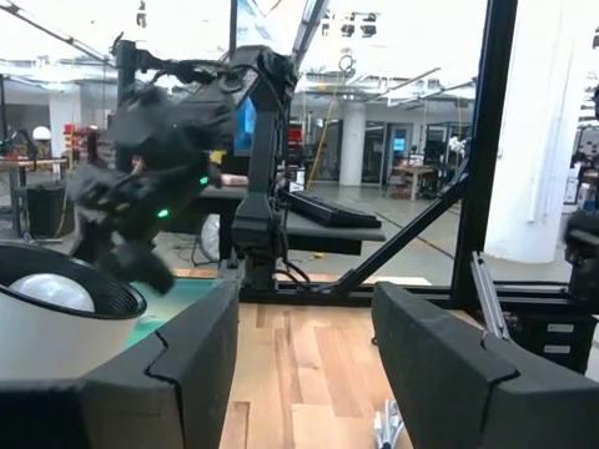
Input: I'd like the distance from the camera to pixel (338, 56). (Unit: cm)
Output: ~430.0 cm
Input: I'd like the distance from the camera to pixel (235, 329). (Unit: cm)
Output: ~9.5 cm
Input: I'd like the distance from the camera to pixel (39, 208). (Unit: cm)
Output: ~317.1 cm
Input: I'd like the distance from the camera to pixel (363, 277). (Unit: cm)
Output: ~70.2 cm
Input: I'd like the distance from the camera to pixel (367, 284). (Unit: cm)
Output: ~73.7 cm
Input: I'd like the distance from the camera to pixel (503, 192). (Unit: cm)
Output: ~347.7 cm
